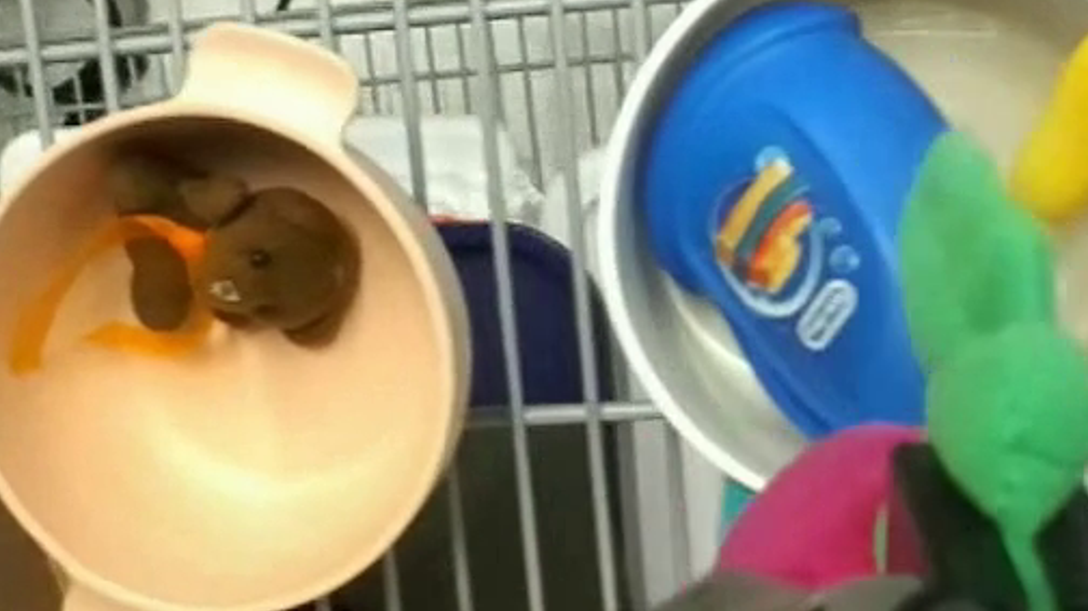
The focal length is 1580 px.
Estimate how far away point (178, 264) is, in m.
0.378
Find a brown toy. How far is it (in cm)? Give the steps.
Location: (247, 253)
Endpoints: (126, 239), (360, 262)
Span in the image = sqrt((360 - 126)**2 + (262 - 239)**2) = 235 px
Actual span ~ 5.5 cm
Distance = focal length * actual span / span in the image = 1580 * 5.5 / 235 = 37.0 cm
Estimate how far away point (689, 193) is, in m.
0.335
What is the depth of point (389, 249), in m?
0.380
